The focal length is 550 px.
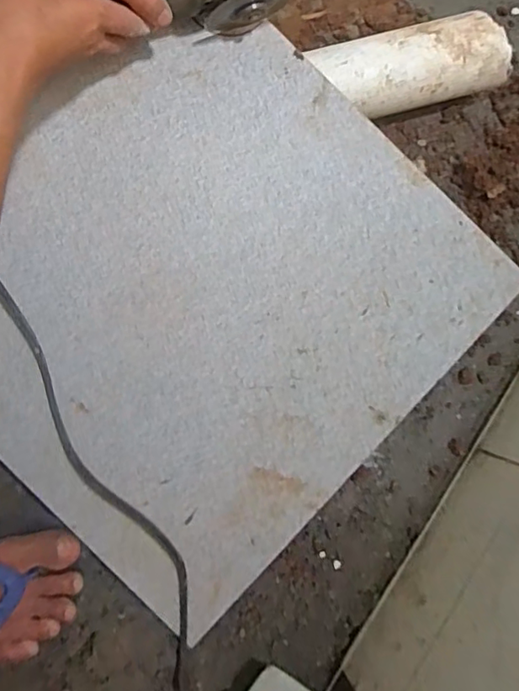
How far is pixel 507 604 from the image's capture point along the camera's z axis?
51.0 cm

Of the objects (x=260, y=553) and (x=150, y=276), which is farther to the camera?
(x=260, y=553)

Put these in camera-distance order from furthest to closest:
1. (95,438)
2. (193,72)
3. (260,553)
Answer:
(260,553)
(95,438)
(193,72)

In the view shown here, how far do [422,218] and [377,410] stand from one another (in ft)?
0.650

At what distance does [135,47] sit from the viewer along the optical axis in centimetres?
47.8

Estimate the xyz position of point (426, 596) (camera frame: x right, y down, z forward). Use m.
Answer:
(0.137, 0.205, 0.584)

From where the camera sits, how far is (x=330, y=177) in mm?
546

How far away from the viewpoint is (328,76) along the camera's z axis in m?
0.529

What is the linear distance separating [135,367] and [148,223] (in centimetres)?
14.3

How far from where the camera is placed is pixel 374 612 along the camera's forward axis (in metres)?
0.634

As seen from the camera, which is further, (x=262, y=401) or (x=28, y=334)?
(x=262, y=401)

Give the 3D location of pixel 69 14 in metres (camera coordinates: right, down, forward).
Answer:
(-0.143, -0.250, 0.350)

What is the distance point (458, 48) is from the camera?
0.555m

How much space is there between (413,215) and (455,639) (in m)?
0.358

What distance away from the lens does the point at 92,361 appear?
535mm

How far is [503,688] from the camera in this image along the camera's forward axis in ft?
1.556

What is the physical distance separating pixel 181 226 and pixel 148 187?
2.00 inches

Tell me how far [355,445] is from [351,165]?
0.281 meters

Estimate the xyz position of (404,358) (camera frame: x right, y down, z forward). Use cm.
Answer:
(13.8, 0.1, 60.1)

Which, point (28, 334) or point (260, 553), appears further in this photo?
point (260, 553)

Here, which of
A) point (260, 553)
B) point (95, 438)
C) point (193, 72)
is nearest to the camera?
point (193, 72)

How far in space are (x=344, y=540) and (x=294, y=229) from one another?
321 millimetres

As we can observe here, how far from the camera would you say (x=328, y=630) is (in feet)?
2.093
